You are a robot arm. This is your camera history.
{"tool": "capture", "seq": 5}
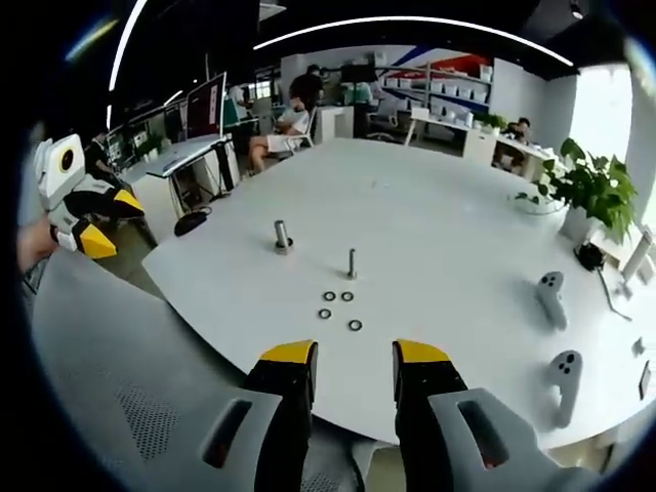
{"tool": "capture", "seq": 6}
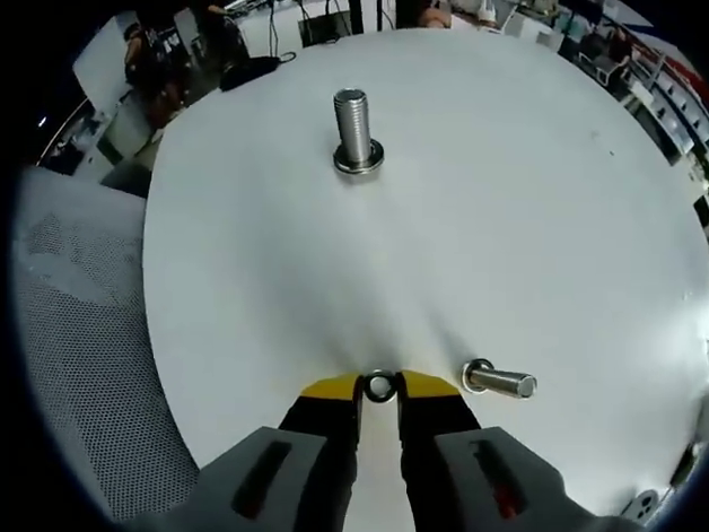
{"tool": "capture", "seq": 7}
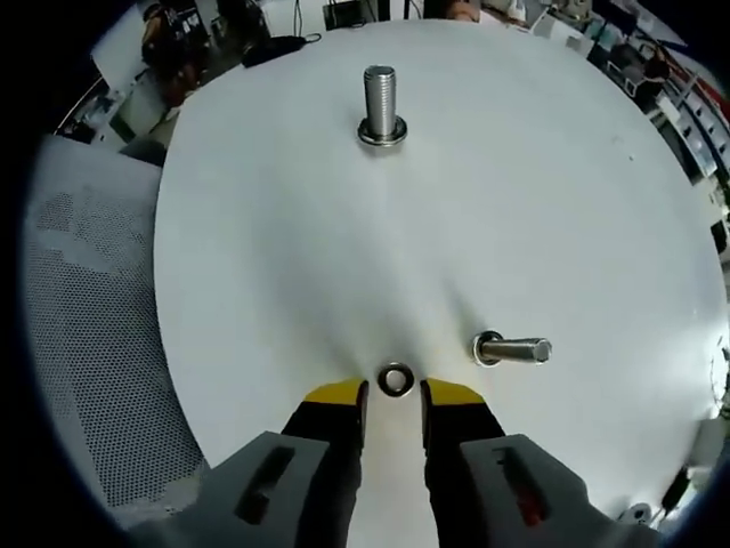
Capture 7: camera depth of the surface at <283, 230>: 5.6 in
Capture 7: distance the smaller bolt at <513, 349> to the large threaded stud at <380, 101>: 5.8 in
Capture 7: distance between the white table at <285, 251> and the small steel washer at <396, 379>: 3.9 in
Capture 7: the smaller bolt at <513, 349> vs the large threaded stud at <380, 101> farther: the large threaded stud
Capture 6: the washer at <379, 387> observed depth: 4.5 in
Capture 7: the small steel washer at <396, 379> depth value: 4.7 in
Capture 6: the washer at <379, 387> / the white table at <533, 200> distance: 6.8 in
